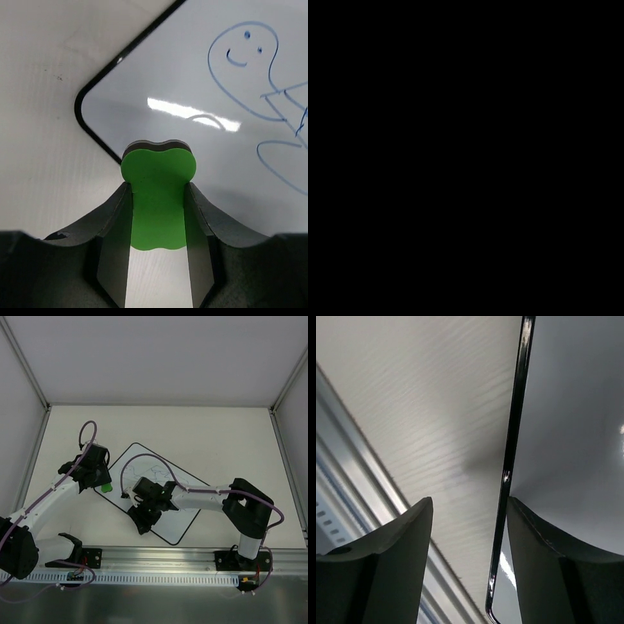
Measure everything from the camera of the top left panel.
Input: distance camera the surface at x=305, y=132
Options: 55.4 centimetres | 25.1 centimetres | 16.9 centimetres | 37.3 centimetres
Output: 25.1 centimetres
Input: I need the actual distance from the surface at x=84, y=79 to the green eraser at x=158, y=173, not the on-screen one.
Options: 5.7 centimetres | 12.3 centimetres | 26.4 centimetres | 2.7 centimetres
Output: 12.3 centimetres
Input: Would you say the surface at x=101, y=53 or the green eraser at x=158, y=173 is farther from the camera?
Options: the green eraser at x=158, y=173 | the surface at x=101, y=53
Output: the surface at x=101, y=53
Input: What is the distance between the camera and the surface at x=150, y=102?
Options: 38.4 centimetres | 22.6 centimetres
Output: 22.6 centimetres
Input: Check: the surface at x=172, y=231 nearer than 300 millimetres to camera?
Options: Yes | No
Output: Yes
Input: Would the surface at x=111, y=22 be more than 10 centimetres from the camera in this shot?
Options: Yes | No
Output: Yes
